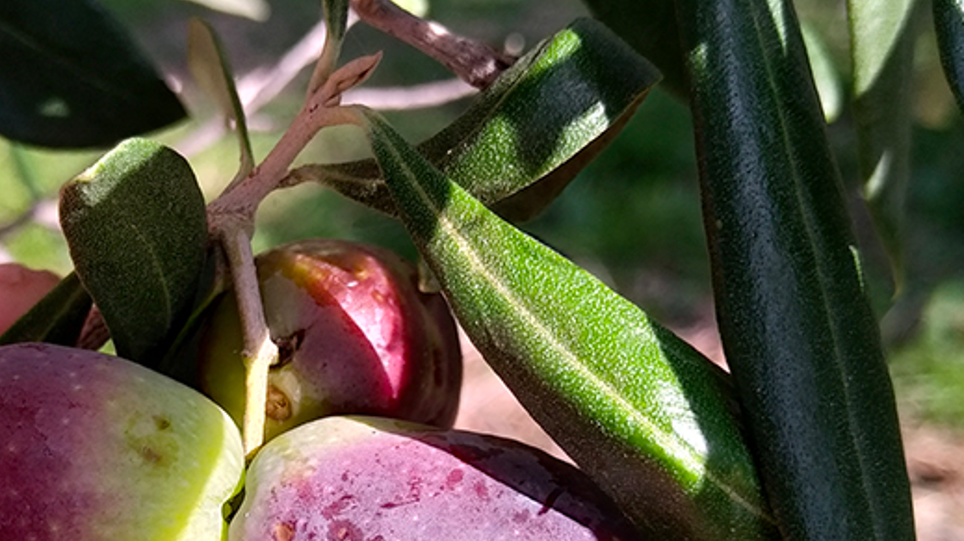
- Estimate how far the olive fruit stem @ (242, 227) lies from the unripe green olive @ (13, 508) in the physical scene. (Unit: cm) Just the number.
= 2.2
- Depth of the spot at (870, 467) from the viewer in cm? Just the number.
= 9.8
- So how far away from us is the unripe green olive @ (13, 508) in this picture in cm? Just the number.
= 10.4
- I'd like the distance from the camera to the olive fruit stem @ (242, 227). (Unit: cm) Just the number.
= 11.3
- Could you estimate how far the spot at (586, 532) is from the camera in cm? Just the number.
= 10.2
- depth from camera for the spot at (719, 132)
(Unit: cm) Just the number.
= 10.1
